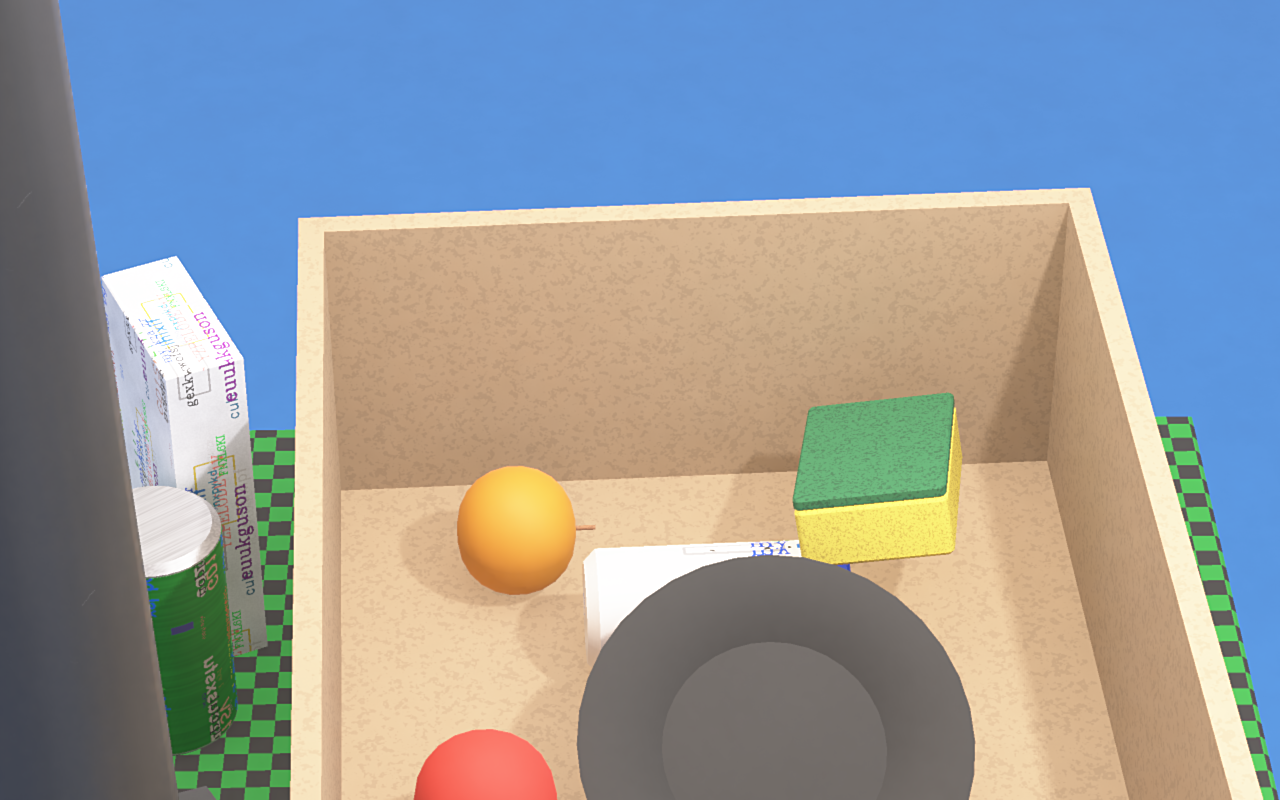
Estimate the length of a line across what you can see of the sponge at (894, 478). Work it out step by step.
True span ~ 8.6 cm
Opposite edges: (794, 488), (960, 472)
Span in pixels = sqrt((960 - 794)**2 + (488 - 472)**2) = 167 px
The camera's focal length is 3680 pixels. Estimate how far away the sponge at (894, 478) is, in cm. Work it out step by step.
Depth = focal length * true span / span in pixels = 3680 * 8.6 / 167 = 189.5 cm
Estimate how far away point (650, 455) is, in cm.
193.7
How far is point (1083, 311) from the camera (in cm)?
182.5
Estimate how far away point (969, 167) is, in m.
3.280
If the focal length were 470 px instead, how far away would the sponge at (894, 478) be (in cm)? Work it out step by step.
Depth = focal length * true span / span in pixels = 470 * 8.6 / 167 = 24.2 cm
